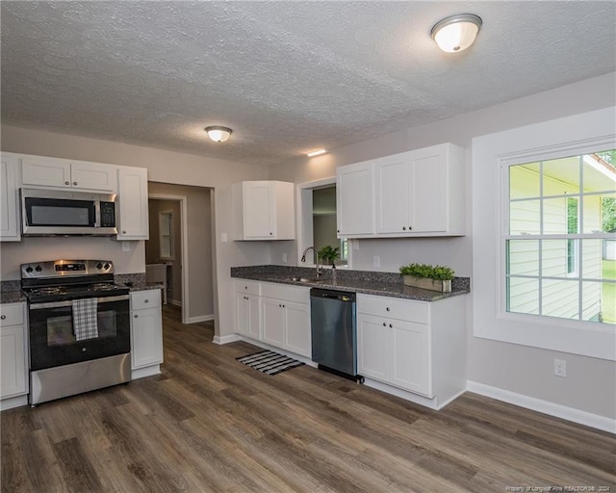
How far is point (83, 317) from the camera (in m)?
3.094
